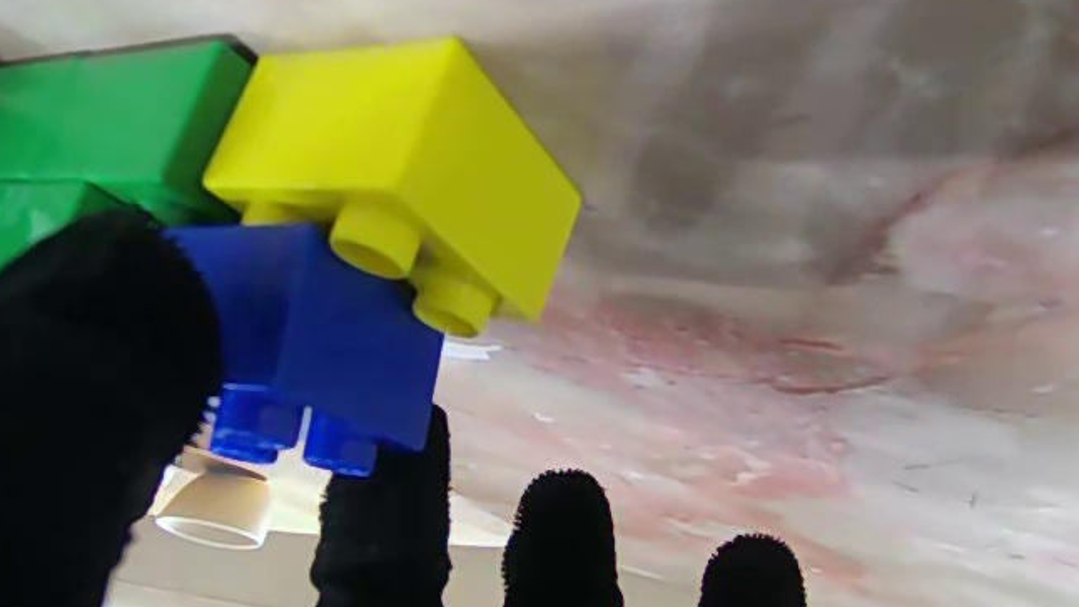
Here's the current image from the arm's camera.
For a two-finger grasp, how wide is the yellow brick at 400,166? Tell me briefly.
About 27 millimeters.
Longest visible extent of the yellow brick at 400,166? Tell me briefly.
46 millimeters or so.
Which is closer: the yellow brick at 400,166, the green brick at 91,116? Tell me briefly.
The yellow brick, I think.
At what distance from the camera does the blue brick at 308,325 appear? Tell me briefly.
It's about 101 millimeters away.
